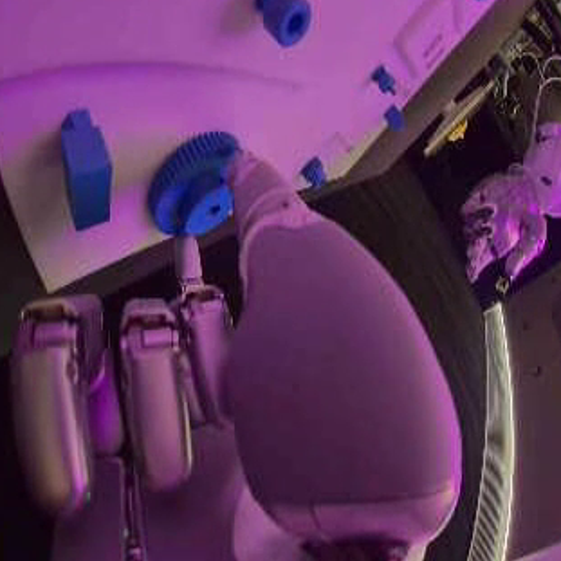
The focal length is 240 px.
Which direction, right or left, would the blue block at (83, 168) need to go to end up on the other side of the gear as seen by the camera? -> right
To push the gear toward the blue block at (83, 168), which side of the gear does my hand go on, left or right, from the camera's view? -> right
First claim: the blue block at (83, 168) is nearer the camera than the gear. Second claim: the gear is nearer the camera than the blue block at (83, 168). Which is false, the second claim or the first claim? -> the second claim
In a depth image where larger numbers mean farther from the camera, which would have the smaller value, the blue block at (83, 168) or the gear? -> the blue block
